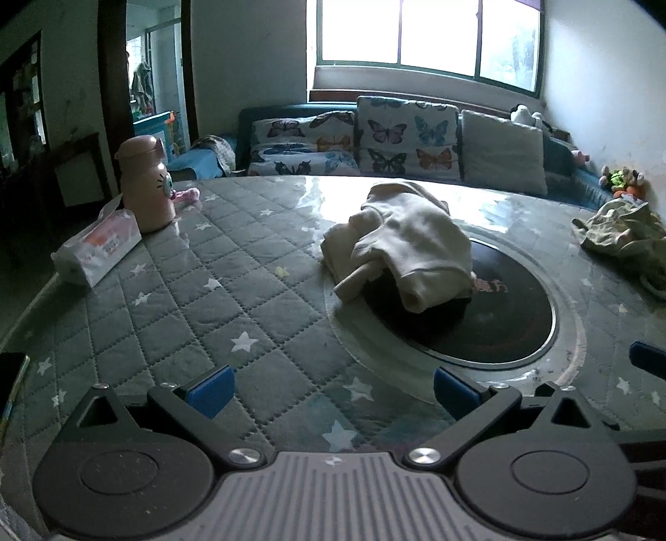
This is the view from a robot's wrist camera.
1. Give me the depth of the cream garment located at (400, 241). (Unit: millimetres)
292
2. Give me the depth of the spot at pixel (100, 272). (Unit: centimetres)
32.3
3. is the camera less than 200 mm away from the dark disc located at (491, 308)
no
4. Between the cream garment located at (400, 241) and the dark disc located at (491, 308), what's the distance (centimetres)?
12.6
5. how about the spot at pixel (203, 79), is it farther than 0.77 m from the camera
yes
